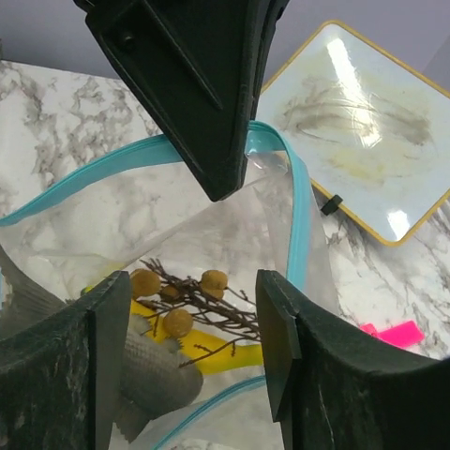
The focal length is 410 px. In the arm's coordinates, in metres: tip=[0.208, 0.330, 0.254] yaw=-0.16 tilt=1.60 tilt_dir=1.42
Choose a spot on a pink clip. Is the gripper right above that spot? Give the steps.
Pink clip: at (404, 335)
Where the gripper would land: (109, 443)
Error right in the picture ≈ 0.318 m
Error up in the picture ≈ 0.133 m
Picture right, in the arm's axes = (cos(yaw), sin(yaw)) = (cos(-0.16), sin(-0.16)) = (0.987, -0.159)
Picture up, in the arm's axes = (-sin(yaw), cos(yaw)) = (0.159, 0.987)
Move = error right × picture right + error up × picture up = 0.318 × (0.987, -0.159) + 0.133 × (0.159, 0.987) = (0.335, 0.081) m
Goal = tip + move = (0.208, 0.330) + (0.335, 0.081) = (0.543, 0.411) m
Length of the move = √(0.335² + 0.081²) = 0.345 m
Lined up (within 0.02 m)? 0.345 ≥ 0.02, so no
